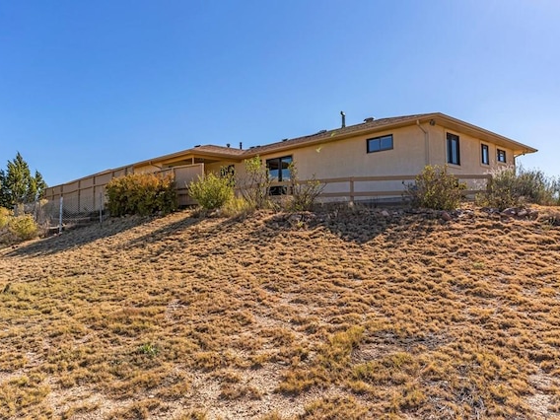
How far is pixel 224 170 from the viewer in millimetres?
15347

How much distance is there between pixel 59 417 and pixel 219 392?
1.60 m

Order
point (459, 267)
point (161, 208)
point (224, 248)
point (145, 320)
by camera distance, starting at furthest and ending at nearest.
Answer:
point (161, 208), point (224, 248), point (459, 267), point (145, 320)

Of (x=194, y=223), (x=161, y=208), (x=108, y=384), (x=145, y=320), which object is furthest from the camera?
(x=161, y=208)

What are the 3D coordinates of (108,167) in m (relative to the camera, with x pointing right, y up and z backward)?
(-12.00, 3.01, -28.13)

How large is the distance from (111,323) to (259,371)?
2812 mm

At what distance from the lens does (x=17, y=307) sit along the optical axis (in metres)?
7.38

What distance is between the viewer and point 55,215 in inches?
814

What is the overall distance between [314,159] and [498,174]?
7245 mm

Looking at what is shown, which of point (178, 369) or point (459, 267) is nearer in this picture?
point (178, 369)

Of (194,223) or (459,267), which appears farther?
(194,223)

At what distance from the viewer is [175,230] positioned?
1260cm

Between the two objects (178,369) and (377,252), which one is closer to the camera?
(178,369)

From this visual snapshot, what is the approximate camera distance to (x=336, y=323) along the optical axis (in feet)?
19.1

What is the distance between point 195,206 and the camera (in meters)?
16.0

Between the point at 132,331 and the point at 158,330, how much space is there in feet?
1.26

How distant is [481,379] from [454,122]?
12203 mm

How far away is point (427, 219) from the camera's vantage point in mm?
11180

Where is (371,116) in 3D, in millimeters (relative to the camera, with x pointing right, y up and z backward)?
(4071, 4167, -18311)

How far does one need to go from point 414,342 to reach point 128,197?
44.2 ft

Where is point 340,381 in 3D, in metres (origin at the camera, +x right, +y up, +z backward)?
(0.66, -1.86, -4.44)

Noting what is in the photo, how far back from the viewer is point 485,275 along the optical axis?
7.59 metres

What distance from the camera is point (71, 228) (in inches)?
650
